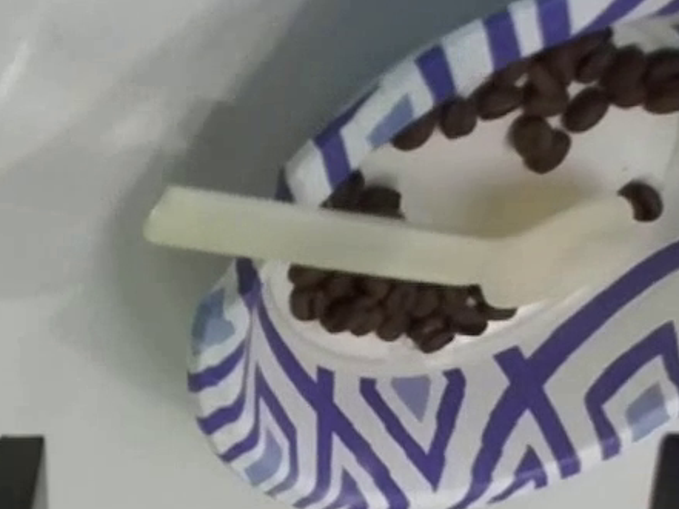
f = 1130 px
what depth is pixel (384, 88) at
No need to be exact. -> 18 centimeters
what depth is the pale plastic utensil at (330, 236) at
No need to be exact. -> 20 centimeters
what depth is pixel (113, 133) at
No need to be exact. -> 21 centimeters
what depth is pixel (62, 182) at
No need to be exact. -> 22 centimeters
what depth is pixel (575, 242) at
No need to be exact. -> 27 centimeters
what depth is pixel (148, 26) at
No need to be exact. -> 20 centimeters
